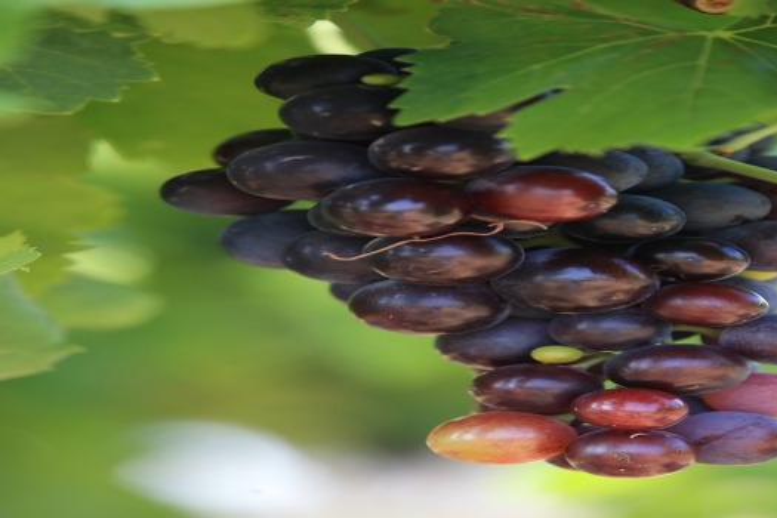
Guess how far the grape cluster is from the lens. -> 21.6 cm
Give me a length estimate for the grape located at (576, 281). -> 2.5 cm
